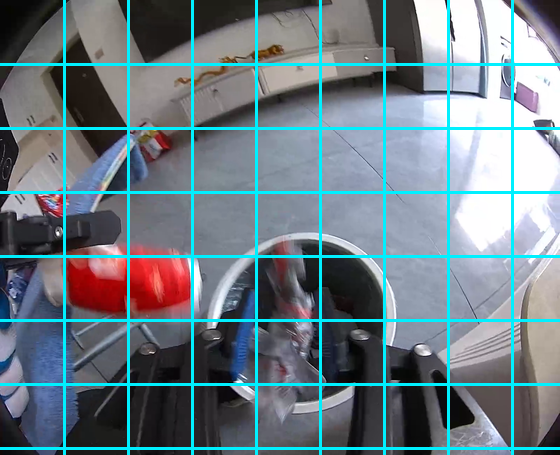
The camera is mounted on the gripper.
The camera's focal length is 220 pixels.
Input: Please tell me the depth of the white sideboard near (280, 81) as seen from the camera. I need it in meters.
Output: Roughly 1.238 meters.
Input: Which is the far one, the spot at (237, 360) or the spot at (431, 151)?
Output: The spot at (431, 151).
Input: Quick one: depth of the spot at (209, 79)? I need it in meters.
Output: Roughly 1.182 meters.
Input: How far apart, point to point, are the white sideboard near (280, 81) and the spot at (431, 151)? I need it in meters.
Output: Roughly 1.120 meters.
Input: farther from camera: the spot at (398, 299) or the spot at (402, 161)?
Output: The spot at (402, 161).
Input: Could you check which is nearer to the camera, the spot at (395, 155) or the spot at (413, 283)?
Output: The spot at (413, 283).
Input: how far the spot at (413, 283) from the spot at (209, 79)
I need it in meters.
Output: Roughly 1.692 meters.
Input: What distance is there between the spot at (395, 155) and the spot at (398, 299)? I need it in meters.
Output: Roughly 0.607 meters.
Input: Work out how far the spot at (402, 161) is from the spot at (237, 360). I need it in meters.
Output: Roughly 0.886 meters.
